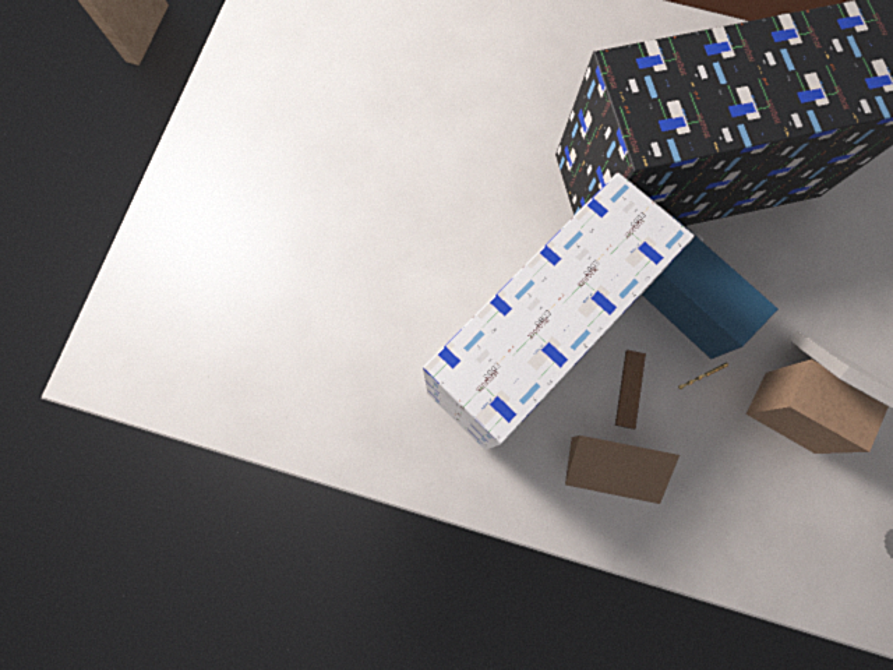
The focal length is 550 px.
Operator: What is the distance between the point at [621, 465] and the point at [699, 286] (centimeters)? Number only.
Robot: 17
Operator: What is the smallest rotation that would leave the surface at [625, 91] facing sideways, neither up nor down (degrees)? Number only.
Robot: 90
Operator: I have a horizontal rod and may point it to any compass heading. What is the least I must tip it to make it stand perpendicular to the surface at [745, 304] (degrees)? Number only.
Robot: 90
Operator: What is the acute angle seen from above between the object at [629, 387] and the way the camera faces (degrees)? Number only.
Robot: 10
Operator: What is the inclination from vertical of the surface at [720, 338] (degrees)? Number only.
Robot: 1
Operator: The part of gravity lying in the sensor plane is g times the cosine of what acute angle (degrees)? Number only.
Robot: 77
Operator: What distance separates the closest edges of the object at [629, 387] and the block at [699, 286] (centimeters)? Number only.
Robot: 4
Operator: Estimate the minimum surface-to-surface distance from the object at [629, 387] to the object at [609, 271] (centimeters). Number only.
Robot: 3
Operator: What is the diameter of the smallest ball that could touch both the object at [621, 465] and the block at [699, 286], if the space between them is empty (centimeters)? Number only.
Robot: 11
